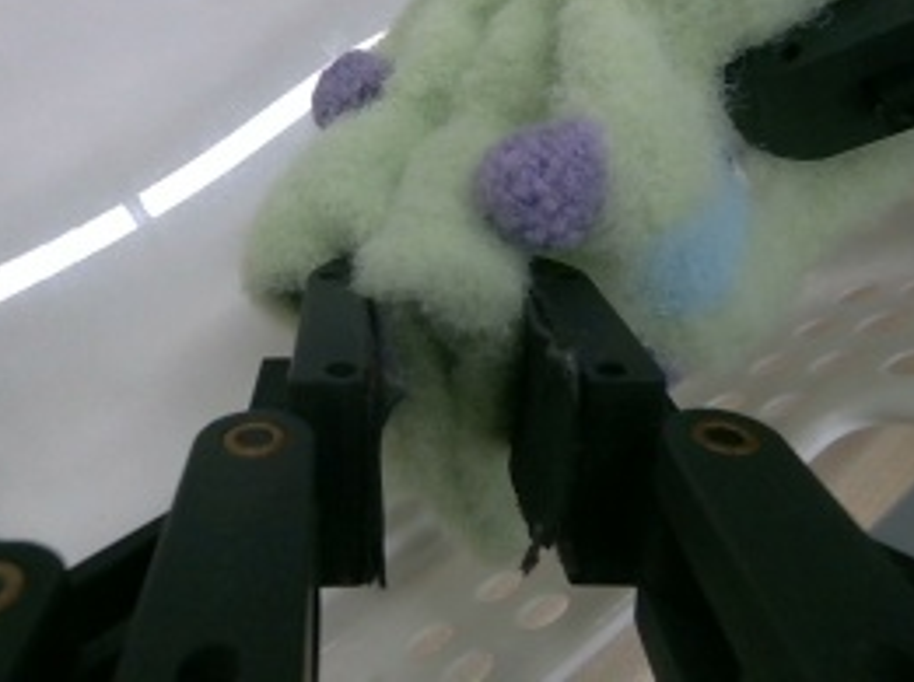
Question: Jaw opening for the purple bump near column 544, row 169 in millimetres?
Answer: 14

